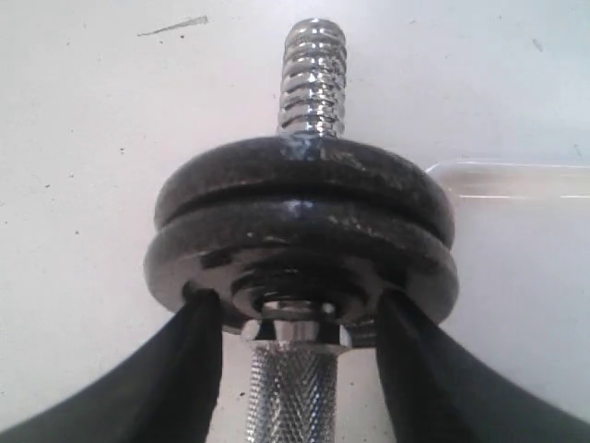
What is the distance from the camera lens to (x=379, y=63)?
0.790ft

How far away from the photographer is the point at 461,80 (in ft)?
0.77

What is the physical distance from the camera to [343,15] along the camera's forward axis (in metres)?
0.26

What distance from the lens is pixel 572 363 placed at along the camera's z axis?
0.18 meters

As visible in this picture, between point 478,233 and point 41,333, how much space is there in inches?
7.40

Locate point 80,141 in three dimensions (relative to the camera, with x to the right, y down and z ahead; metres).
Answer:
(-0.104, -0.029, 0.224)

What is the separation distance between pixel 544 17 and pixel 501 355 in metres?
0.18

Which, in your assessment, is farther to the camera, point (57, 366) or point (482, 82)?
point (482, 82)

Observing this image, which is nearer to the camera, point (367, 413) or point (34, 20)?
point (367, 413)

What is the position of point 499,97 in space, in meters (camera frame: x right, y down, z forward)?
(0.103, -0.052, 0.229)

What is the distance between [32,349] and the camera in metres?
0.18

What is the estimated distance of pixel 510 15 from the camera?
0.826ft

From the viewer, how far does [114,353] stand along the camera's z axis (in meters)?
0.18

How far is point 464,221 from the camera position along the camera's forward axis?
20.2 centimetres

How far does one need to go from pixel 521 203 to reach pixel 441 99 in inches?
2.52

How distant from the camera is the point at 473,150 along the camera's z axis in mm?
216

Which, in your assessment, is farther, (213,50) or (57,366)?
(213,50)

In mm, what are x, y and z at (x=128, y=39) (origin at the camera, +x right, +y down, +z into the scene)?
(-90, -89, 251)

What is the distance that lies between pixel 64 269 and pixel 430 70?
0.20 meters

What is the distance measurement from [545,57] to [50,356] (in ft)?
0.89

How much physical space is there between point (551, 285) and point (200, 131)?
0.17 metres
